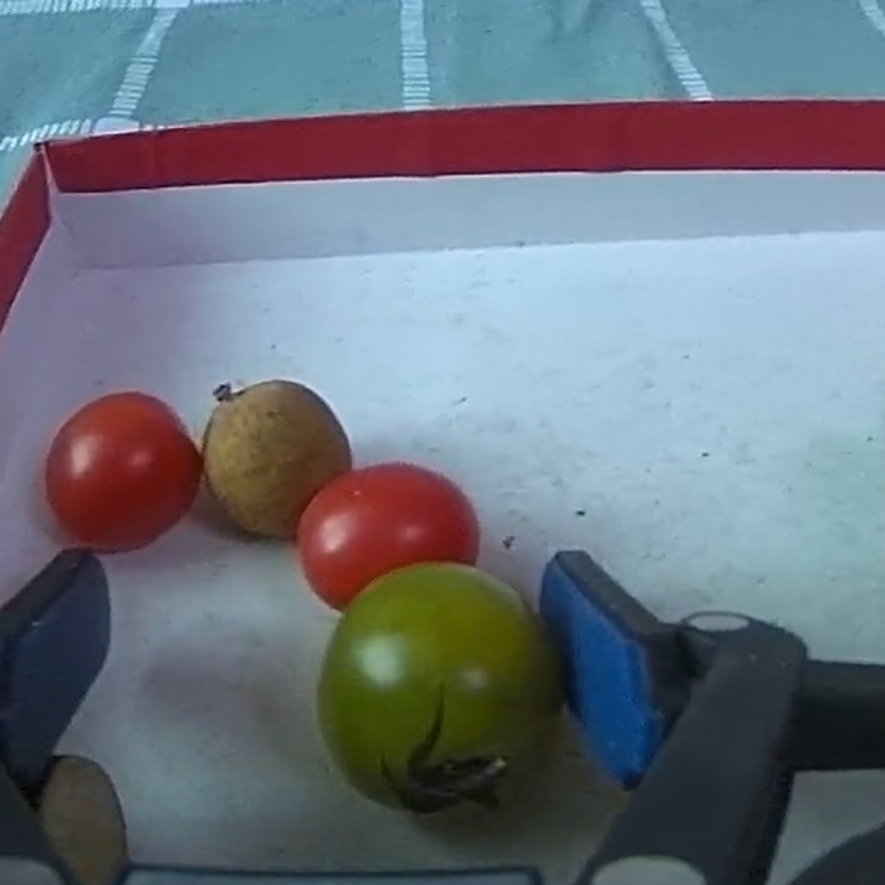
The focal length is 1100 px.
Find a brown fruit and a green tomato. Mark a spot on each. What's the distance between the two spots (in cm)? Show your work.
Brown fruit: pixel (273, 439), depth ~ 18.0 cm
Green tomato: pixel (445, 678), depth ~ 13.1 cm
Difference in the image plane ~ 3.4 cm
Depth difference = 18.0 - 13.1 = 4.9 cm
Distance = sqrt(difference in the image plane**2 + depth difference**2) = sqrt(3.4**2 + 4.9**2) = 6.0 cm
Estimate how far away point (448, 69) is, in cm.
35.3
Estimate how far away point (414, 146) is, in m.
0.25
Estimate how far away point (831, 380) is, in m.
0.21
